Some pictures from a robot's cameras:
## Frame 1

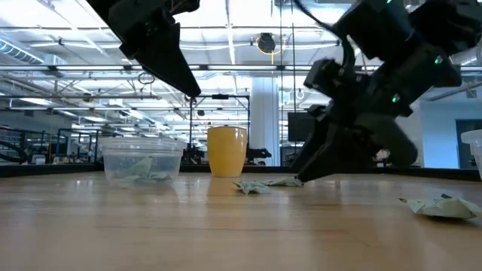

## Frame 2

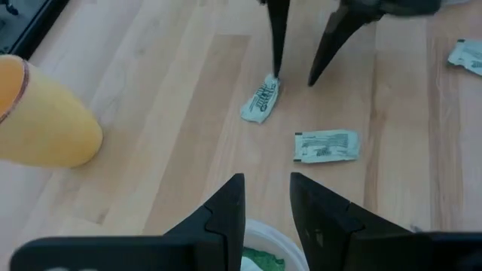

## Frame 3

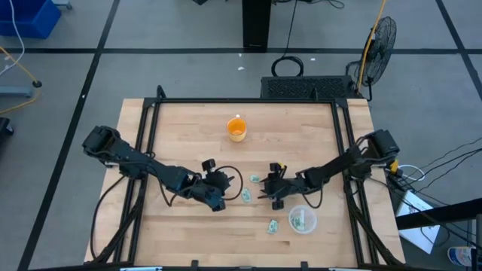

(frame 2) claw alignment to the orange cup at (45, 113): 7.0 inches to the left, 0.2 inches up
